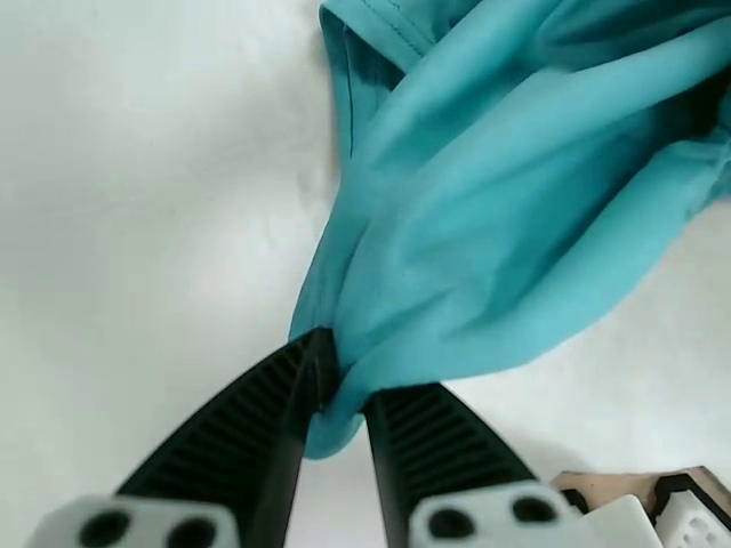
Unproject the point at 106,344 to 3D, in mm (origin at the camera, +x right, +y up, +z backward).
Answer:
(-148, -41, -297)

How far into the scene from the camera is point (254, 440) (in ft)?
0.310

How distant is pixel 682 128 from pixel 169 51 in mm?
230

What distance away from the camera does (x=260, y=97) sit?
25.1cm

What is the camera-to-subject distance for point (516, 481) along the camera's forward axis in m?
0.084

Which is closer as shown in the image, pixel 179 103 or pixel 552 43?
pixel 552 43

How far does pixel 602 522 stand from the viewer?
9.58 inches

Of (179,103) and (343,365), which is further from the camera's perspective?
(179,103)

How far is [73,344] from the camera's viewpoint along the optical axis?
301 mm

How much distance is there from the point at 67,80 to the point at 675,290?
31.7cm

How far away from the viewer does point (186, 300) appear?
0.283 m

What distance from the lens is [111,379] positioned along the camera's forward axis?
0.302 meters

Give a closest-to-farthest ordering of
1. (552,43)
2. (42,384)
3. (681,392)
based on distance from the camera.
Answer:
(552,43) < (681,392) < (42,384)

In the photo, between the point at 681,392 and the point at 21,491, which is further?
the point at 21,491

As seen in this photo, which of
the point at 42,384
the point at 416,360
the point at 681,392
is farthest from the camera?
the point at 42,384

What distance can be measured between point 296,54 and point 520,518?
22.5 cm

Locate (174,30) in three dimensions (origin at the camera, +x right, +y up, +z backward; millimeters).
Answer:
(-92, 118, -252)

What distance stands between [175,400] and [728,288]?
0.950 feet

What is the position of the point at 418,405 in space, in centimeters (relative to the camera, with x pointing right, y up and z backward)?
(1.1, -2.8, -10.8)

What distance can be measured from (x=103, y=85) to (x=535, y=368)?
10.28 inches

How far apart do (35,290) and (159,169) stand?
0.108 metres

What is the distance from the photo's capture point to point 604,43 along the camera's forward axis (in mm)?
192

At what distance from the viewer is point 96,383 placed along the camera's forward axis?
0.305 m
